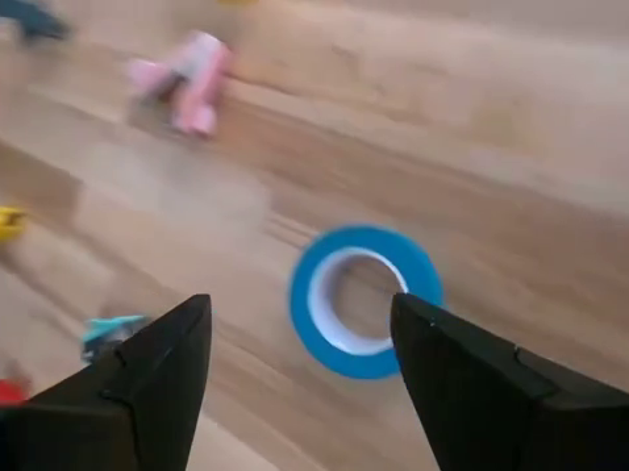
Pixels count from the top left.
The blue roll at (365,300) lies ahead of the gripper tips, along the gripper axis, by 2.9 inches.
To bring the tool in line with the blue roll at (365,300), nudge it right.
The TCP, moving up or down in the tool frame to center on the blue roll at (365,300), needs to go 1.5 inches down.
